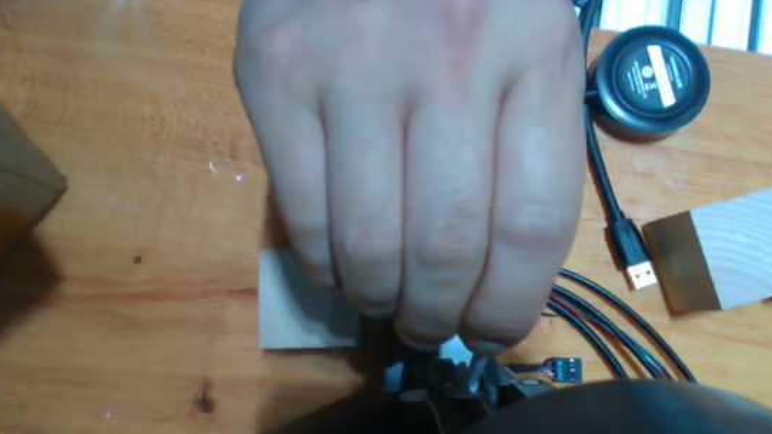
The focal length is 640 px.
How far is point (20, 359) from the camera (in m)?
0.355
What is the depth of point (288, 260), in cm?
30.7
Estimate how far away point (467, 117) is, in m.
0.148
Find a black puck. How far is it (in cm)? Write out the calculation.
Pixel: (649, 80)
Opposite edges: (594, 109), (702, 55)
Size in the image = sqrt((702 - 594)**2 + (109 - 55)**2) = 121 px
True size ~ 6.2 cm
Depth = focal length * true size / size in the image = 640 * 6.2 / 121 = 32.8 cm
